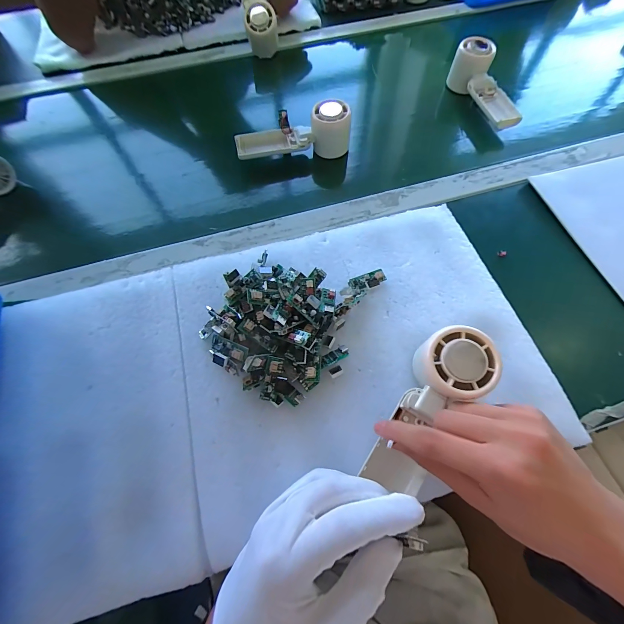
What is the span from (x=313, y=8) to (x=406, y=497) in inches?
32.54

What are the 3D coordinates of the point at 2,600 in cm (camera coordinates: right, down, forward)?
(-22.9, 21.3, 21.4)

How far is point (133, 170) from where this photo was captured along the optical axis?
128.3cm

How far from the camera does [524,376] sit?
27.1cm

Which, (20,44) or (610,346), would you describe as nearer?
(610,346)

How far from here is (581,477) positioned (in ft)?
0.59

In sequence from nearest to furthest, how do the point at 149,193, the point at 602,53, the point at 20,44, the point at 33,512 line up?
the point at 33,512 → the point at 20,44 → the point at 602,53 → the point at 149,193

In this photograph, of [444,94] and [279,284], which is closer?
[279,284]

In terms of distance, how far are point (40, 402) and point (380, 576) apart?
1.062 ft

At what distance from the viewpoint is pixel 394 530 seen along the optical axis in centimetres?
16.5

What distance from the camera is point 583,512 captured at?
169 mm

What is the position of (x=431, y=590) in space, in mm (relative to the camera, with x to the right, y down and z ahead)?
(132, 307, 319)

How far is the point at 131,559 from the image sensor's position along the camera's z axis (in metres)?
0.23

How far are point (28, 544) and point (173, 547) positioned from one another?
0.12 meters

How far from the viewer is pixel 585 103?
0.80m

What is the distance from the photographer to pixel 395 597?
0.30 meters

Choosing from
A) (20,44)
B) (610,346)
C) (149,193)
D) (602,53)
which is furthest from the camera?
(149,193)

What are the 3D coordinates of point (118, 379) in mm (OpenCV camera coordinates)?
(-182, 63, 272)

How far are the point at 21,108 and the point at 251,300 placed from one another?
0.72 meters

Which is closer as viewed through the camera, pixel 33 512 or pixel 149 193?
pixel 33 512

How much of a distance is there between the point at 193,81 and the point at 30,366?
78.4 cm

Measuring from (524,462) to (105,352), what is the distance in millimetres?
348

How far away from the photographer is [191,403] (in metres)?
0.26
